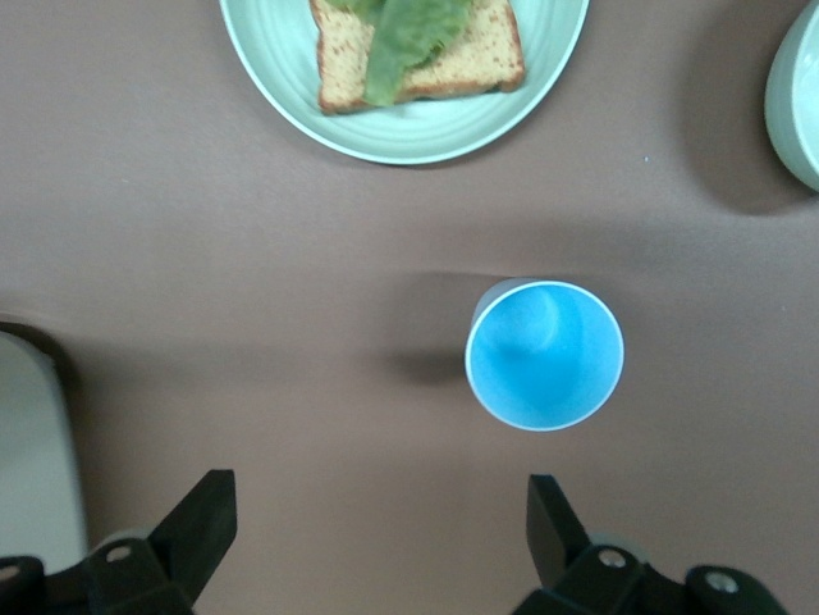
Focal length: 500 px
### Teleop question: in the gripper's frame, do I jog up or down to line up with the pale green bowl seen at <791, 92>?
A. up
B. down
A.

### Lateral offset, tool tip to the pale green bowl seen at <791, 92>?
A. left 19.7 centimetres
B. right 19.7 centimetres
B.

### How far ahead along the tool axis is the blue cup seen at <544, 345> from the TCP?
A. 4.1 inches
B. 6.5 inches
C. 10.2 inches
B.

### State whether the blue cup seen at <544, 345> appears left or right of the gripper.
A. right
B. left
A.

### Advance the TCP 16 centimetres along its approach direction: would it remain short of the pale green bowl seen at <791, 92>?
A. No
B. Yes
A.

